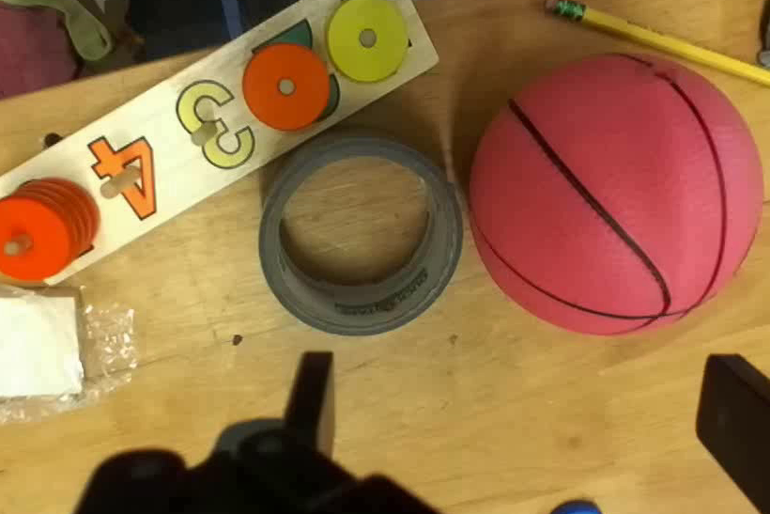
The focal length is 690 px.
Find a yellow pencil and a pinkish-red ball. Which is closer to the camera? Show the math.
Yellow pencil: at (705, 55), depth ≈ 33.7 cm
Pinkish-red ball: at (617, 195), depth ≈ 24.4 cm
Depths: 24.4 < 33.7
Closer: pinkish-red ball
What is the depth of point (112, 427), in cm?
37.6
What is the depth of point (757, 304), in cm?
39.9
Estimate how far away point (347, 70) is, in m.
0.30
